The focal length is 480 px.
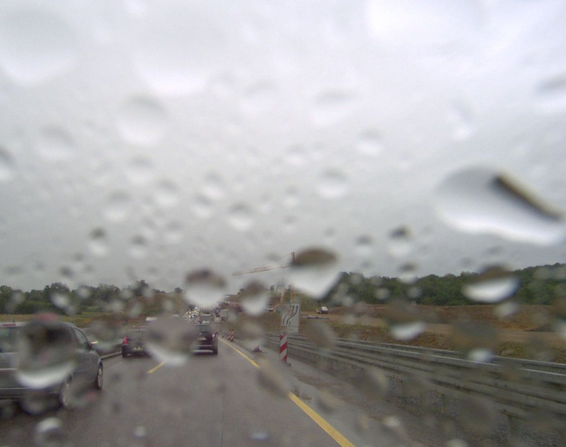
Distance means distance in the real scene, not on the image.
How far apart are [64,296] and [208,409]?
309 cm

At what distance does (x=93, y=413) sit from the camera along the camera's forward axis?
7221 millimetres

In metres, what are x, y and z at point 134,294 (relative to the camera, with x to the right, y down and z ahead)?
(-7.10, 3.22, 21.64)

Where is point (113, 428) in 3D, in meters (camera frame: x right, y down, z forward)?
(-2.45, 2.88, 6.20)

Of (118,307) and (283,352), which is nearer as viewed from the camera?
(283,352)

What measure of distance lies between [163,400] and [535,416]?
20.0 ft

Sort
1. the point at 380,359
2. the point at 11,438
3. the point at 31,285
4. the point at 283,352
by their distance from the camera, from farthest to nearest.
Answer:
1. the point at 283,352
2. the point at 380,359
3. the point at 31,285
4. the point at 11,438

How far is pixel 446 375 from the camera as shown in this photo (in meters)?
8.27

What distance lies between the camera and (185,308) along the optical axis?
23.4 meters

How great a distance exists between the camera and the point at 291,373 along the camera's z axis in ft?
57.2

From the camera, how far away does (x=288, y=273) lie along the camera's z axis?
18253 millimetres

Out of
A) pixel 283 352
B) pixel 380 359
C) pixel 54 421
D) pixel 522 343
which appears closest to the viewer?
pixel 54 421

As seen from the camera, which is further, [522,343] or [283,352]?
[522,343]

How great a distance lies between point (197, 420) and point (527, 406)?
14.6ft

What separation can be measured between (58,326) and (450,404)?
25.1 ft

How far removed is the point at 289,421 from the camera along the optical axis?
1690 cm

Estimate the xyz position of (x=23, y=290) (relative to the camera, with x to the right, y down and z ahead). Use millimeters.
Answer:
(-4092, 968, 6882)

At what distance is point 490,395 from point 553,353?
42.5ft

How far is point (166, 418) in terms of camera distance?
7.07 meters

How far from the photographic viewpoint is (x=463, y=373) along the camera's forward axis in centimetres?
763

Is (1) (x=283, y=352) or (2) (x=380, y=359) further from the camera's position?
(1) (x=283, y=352)

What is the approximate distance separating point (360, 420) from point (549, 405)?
263cm

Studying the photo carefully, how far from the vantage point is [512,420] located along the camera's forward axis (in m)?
6.56
